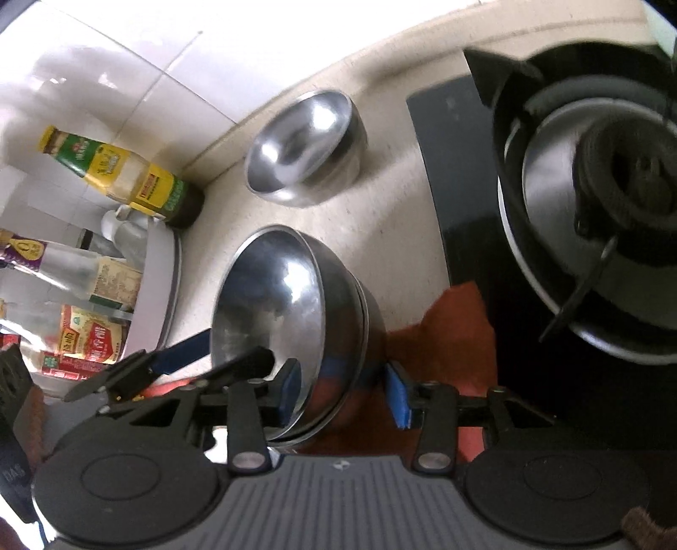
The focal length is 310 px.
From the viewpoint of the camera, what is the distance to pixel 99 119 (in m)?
0.280

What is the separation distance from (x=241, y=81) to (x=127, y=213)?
0.321 m

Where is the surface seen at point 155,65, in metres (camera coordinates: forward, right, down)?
(0.238, -0.207, -0.256)

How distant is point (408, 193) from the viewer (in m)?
0.228

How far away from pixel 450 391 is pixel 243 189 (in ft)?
1.152

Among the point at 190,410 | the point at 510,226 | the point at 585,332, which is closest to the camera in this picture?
the point at 190,410

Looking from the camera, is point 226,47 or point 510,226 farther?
point 226,47

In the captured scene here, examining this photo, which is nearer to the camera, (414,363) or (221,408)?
(221,408)

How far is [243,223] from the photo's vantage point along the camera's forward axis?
33.9 centimetres

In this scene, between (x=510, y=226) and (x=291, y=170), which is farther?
(x=291, y=170)

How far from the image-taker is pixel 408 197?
227 millimetres

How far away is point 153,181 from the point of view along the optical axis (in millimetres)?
342

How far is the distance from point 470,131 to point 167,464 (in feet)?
0.853

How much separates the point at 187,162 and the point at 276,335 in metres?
0.355

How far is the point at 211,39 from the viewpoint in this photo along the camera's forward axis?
22.7 cm

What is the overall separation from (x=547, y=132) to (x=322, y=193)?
0.571 feet

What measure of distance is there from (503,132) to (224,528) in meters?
0.211

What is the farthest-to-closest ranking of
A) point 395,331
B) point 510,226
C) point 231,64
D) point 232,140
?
point 232,140
point 231,64
point 395,331
point 510,226

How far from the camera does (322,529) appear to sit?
0.130 feet

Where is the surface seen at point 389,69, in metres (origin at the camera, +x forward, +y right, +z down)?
(0.271, 0.050, -0.239)

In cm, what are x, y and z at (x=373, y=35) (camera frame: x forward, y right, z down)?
(24.3, 3.2, -26.5)

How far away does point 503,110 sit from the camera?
0.148 metres

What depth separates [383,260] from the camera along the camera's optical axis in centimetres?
22.5
